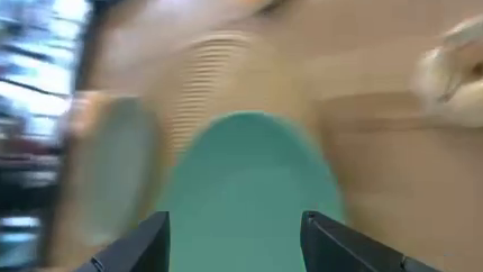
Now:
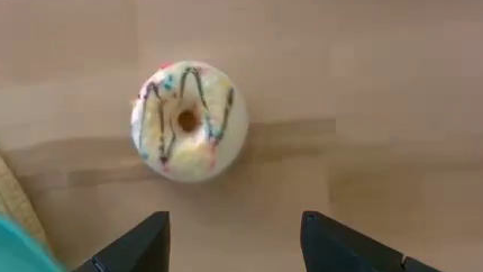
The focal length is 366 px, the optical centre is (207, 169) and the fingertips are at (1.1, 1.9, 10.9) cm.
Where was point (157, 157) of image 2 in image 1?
[441, 96]
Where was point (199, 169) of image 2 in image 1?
out of view
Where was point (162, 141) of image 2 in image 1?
[449, 83]
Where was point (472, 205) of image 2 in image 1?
out of view
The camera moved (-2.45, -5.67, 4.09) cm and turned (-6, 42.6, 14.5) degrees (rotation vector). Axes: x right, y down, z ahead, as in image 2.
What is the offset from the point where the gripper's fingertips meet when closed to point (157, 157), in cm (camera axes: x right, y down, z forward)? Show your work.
Same point in image 1: (441, 96)
Lens distortion: small
Corrected for the turn = (441, 96) rotated by (6, -42.6, -14.5) degrees = (120, 49)
Shift in y = 49 - 157 = -108 px
Pixels from centre = 49 - 169 = -120 px
Depth = (focal length * move down - pixels from centre * move ahead) / shift = (366 * (-5.67) - (-120) * 4.09) / (-108) = (-2075.22 - (-490.8)) / (-108) = -1584.42 / (-108) = 14.7 cm
Right of the camera = (x - centre x) * depth / focal length = (157 - 207) * 14.7 / 366 = -2.0 cm
Down from the camera = (y - centre y) * depth / focal length = (157 - 169) * 14.7 / 366 = -0.5 cm
Offset = (right, down, depth) - fingertips = (-2.0, -0.5, 14.7) - (1.1, 1.9, 10.9) = (-3.1, -2.4, 3.8) cm
If I closed now, would that point be between the fingertips? no
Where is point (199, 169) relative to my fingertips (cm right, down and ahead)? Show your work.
Same point in image 1: out of view, so can't triangulate
Estimated depth ~ 14.6 cm
Right of the camera = (x - centre x) * depth / focal length = (199 - 207) * 14.6 / 366 = -0.3 cm
Down from the camera = (y - centre y) * depth / focal length = (169 - 169) * 14.6 / 366 = 0.0 cm
Offset = (right, down, depth) - fingertips = (-0.3, 0.0, 14.6) - (1.1, 1.9, 10.9) = (-1.4, -1.9, 3.7) cm
If I closed now, would that point be between the fingertips? no
